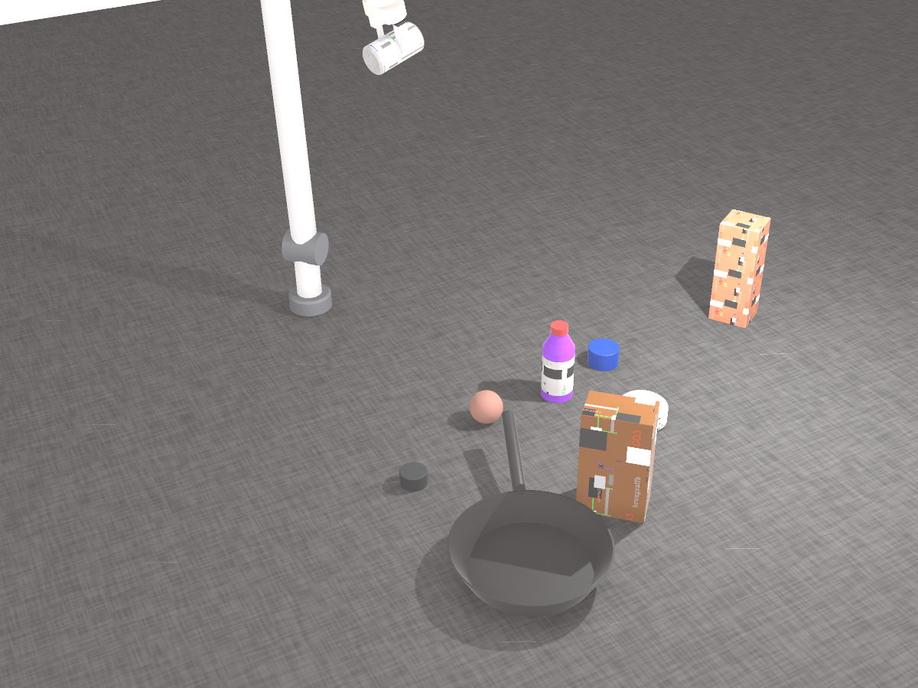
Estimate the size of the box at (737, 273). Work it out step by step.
Actual size ≈ 21.6 cm
Opposite edges: (730, 323), (746, 212)
Size in the image = √((746 - 730)² + (323 - 212)²) = 112 px
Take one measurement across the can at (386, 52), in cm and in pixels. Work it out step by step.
Actual size ≈ 13.5 cm
Opposite edges: (366, 64), (420, 32)
Size in the image = √((420 - 366)² + (64 - 32)²) = 63 px
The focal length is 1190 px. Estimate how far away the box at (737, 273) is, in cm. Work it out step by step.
Depth = focal length · actual size / size in the image = 1190 · 21.6 / 112 = 229.5 cm
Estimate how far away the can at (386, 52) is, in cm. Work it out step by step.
Depth = focal length · actual size / size in the image = 1190 · 13.5 / 63 = 255.0 cm
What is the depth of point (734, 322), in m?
2.257
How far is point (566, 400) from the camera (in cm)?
206.0
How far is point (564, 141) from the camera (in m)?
2.991
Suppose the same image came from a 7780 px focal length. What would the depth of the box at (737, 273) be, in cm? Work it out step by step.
Depth = focal length · actual size / size in the image = 7780 · 21.6 / 112 = 1500.4 cm
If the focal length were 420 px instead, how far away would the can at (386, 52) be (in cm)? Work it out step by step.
Depth = focal length · actual size / size in the image = 420 · 13.5 / 63 = 90.0 cm
